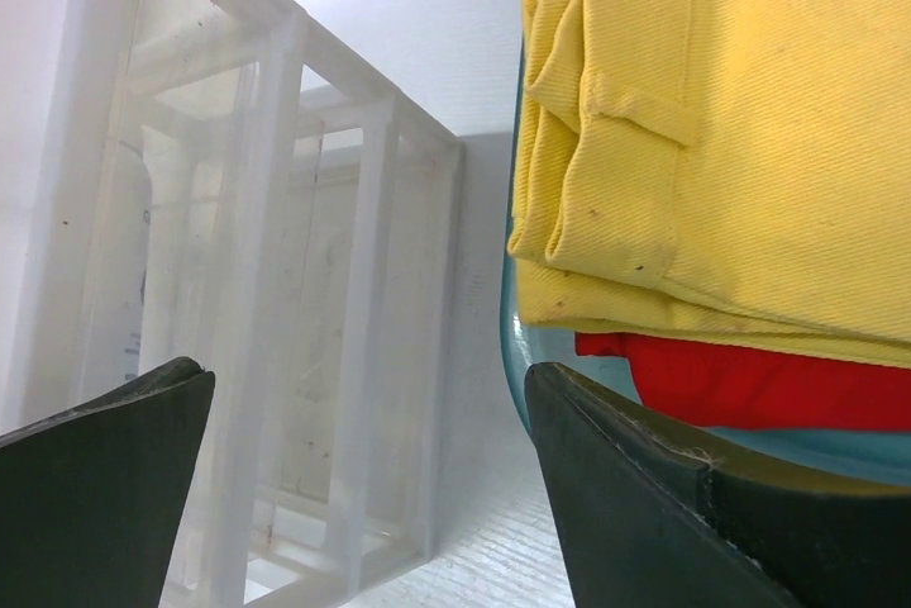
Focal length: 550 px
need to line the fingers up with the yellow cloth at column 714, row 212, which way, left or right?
Confirmed: right.
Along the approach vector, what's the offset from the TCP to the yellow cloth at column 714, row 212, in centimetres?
Still 4.7 cm.
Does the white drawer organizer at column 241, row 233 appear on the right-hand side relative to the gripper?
no
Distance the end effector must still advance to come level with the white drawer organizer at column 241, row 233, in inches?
About 2.9 in along the axis.
